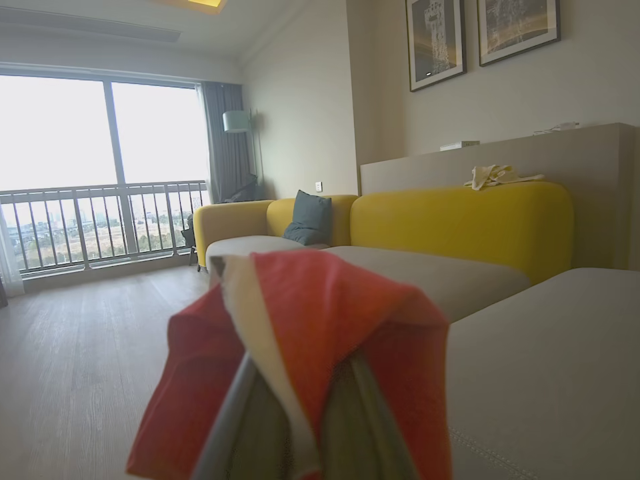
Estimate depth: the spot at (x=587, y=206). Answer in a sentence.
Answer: From the lens, the spot at (x=587, y=206) is about 1.26 m away.
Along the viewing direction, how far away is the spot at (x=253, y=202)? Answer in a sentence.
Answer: The distance between the lens and the spot at (x=253, y=202) is 2.82 m.
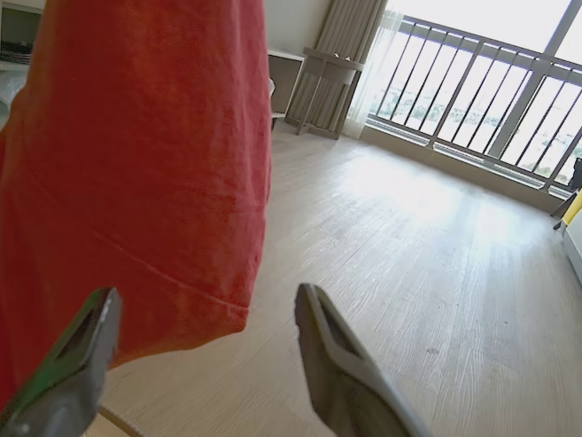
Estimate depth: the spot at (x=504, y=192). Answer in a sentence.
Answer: From the lens, the spot at (x=504, y=192) is about 3.30 m away.
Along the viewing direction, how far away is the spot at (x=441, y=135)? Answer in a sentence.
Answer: The distance between the lens and the spot at (x=441, y=135) is 3.56 m.
